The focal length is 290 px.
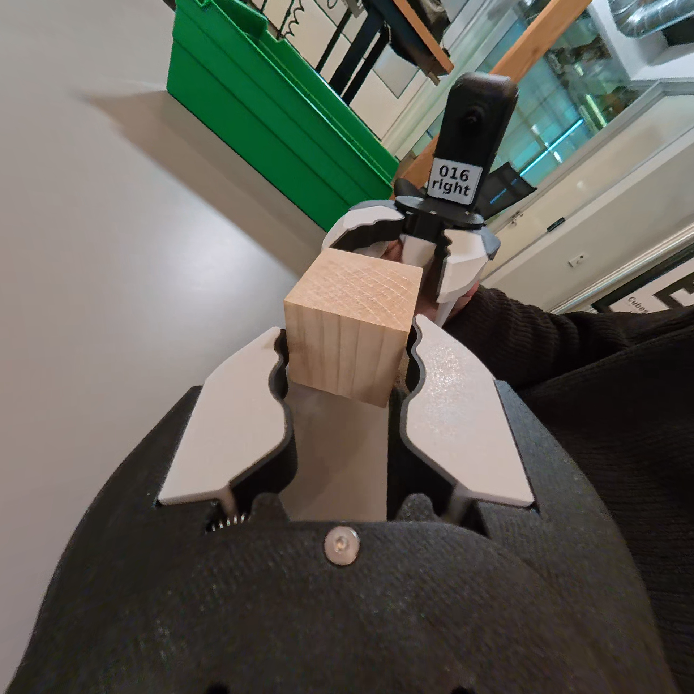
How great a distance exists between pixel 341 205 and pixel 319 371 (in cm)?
31.1

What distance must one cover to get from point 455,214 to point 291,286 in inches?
6.24

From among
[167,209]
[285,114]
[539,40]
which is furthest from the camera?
[539,40]

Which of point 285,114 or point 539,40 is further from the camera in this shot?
point 539,40

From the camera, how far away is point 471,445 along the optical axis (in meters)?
0.071

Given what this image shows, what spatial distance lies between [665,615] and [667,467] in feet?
0.310

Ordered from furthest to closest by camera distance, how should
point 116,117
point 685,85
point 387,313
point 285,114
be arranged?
point 685,85 → point 285,114 → point 116,117 → point 387,313

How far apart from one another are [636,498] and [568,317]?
0.249 m

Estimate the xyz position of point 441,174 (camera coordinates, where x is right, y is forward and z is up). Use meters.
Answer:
(0.078, 0.241, 0.143)

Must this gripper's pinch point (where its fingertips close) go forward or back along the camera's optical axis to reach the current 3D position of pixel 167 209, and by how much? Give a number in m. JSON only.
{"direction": "forward", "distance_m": 0.093}

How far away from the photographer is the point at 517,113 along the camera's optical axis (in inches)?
176.04

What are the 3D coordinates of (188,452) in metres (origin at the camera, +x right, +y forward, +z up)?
(-0.038, 0.070, -0.025)

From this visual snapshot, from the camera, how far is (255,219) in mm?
312

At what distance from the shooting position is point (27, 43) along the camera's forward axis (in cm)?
23.7

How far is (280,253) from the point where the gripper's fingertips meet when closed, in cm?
19.8

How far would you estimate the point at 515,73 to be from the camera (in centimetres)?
208.8

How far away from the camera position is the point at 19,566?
0.328 ft

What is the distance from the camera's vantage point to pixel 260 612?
0.140ft

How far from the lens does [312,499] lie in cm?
18.1

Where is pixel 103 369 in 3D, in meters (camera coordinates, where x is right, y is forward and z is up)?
(-0.124, 0.148, -0.011)

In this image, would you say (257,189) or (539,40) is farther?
(539,40)

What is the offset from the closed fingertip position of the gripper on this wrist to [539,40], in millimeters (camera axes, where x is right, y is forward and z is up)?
(1306, 1827, 2066)

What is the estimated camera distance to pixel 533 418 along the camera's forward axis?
78 mm

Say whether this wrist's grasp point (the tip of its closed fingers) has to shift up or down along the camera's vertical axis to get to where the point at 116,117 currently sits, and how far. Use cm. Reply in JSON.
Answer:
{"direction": "up", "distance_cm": 19.4}

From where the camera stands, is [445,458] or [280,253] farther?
[280,253]

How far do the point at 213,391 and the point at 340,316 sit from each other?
0.051 meters

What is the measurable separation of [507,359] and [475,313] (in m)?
0.073
